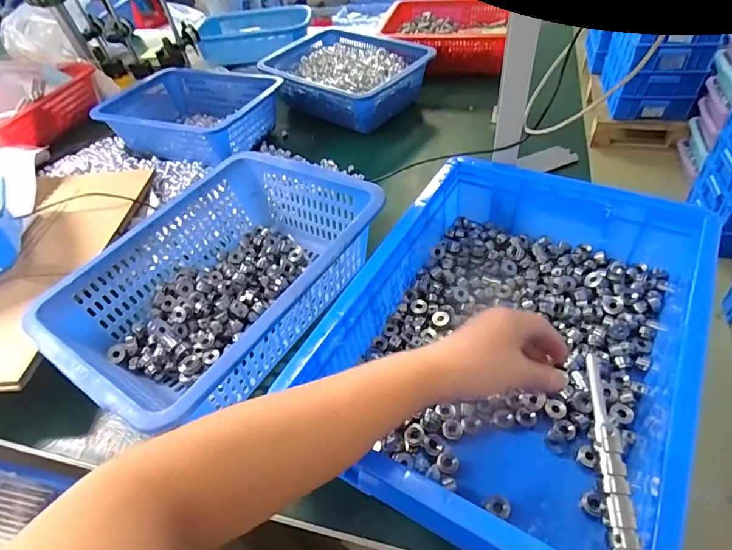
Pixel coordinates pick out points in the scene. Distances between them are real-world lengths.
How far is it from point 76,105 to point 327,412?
100.7cm

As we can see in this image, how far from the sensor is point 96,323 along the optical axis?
54.5 cm

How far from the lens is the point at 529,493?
40.0 centimetres

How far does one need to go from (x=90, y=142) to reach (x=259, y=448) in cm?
88.5

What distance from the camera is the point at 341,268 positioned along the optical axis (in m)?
0.533

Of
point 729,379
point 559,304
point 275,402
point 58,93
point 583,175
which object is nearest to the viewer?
point 275,402

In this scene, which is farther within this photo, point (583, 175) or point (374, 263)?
point (583, 175)

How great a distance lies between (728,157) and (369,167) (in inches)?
56.51

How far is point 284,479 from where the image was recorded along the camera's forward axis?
1.001ft

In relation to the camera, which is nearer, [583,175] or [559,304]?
[559,304]

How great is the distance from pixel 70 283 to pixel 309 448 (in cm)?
39.1

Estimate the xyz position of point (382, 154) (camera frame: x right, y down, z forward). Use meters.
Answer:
(0.030, -0.226, 0.831)

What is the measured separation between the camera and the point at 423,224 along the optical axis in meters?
0.538

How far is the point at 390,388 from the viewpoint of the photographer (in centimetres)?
32.2

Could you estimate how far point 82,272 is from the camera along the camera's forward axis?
530mm

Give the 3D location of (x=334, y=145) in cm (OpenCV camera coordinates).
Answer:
(-6.2, -25.6, 87.3)

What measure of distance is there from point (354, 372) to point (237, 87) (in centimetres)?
90.2

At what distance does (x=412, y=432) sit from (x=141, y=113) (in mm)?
836

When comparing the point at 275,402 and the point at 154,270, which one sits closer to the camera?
the point at 275,402

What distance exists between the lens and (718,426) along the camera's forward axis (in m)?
1.175

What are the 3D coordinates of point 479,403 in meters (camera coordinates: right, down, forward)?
(0.116, 0.131, 0.453)

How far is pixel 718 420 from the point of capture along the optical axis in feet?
3.867

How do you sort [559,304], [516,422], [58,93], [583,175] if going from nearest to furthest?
[516,422], [559,304], [583,175], [58,93]
